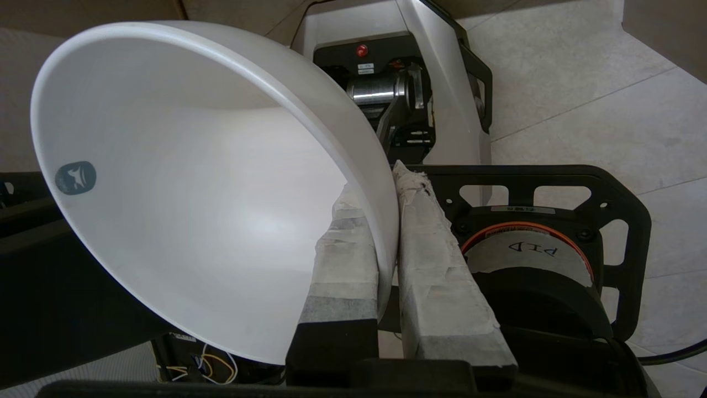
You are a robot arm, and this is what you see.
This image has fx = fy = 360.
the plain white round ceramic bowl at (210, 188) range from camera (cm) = 19.5
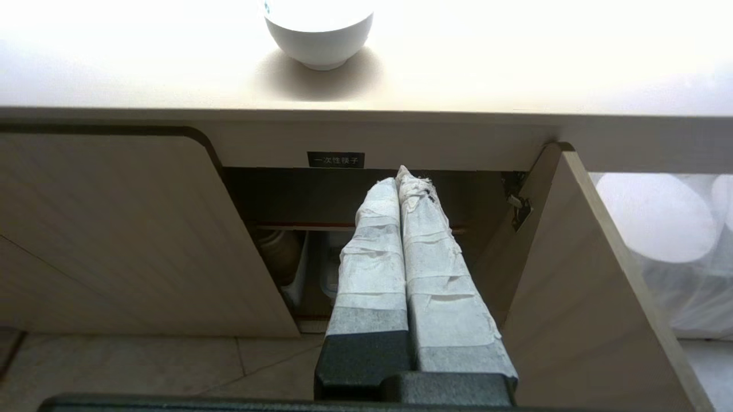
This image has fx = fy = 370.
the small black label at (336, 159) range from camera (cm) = 41.6
